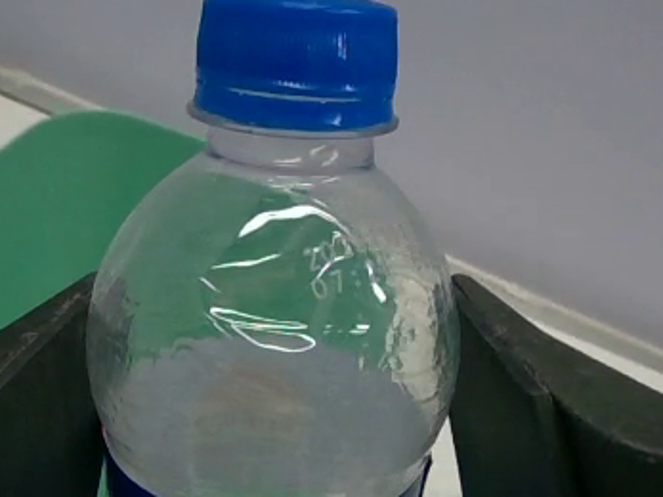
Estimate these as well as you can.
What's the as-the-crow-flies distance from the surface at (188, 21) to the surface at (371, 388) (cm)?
Best guess: 59.8 cm.
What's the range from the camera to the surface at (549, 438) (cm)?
Roughly 8.3 cm.
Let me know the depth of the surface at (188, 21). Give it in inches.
25.4 in.
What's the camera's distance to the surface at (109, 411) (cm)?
The camera is 10.9 cm from the surface at (109, 411).
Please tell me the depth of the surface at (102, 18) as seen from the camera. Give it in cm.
About 65.8 cm.
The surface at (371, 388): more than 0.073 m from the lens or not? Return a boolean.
true
